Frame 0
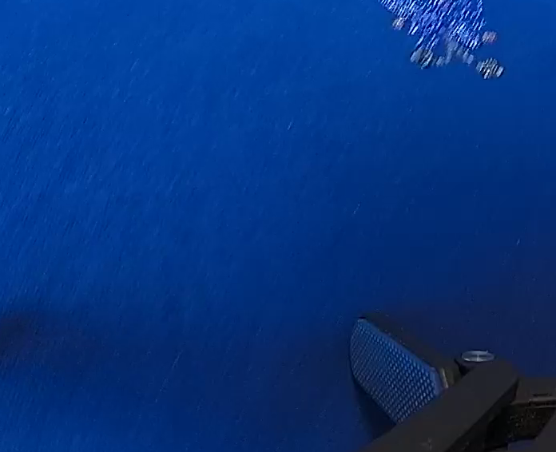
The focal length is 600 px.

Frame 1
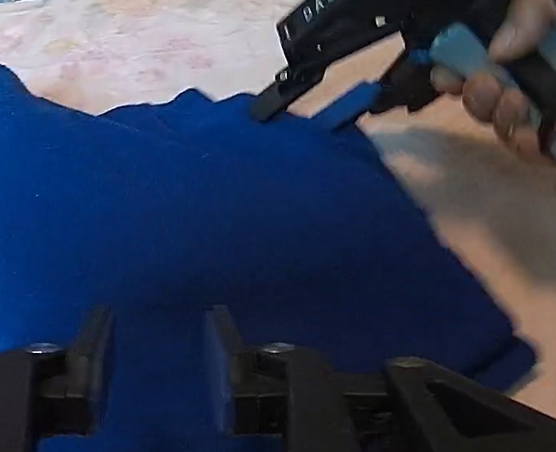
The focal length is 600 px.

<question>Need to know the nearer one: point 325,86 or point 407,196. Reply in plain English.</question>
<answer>When point 325,86 and point 407,196 are compared by distance to the camera, the closer is point 407,196.</answer>
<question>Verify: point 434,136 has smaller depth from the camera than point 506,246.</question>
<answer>nope</answer>
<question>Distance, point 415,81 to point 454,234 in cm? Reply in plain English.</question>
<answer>Taking depth into account, point 415,81 and point 454,234 are 7.9 centimeters apart.</answer>
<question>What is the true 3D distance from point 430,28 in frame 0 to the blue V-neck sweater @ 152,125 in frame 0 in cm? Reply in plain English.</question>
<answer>The estimated distance from the blue V-neck sweater @ 152,125 in frame 0 to point 430,28 in frame 0 is 15.0 centimeters.</answer>
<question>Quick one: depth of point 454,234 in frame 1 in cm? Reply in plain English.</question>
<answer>From the look of it, point 454,234 in frame 1 is 29.5 centimeters from the camera.</answer>
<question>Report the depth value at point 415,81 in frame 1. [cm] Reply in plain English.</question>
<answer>The z-distance from the camera to point 415,81 in frame 1 is 29.5 centimeters.</answer>
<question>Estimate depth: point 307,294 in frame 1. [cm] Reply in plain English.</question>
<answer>Point 307,294 in frame 1 has a depth from the camera of 22.7 centimeters.</answer>
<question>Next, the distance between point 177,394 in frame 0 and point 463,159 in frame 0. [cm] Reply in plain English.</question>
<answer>Taking depth into account, point 177,394 in frame 0 and point 463,159 in frame 0 are 13.5 centimeters apart.</answer>
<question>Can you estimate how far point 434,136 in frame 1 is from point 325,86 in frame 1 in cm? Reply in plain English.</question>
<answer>The vector from point 325,86 in frame 1 to point 434,136 in frame 1 has a length of 8.6 centimeters.</answer>
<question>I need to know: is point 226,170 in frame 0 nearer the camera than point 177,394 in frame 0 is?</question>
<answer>nope</answer>
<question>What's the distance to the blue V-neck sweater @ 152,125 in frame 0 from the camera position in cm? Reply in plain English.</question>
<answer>Measured from the camera, the blue V-neck sweater @ 152,125 in frame 0 is 21.6 centimeters away.</answer>
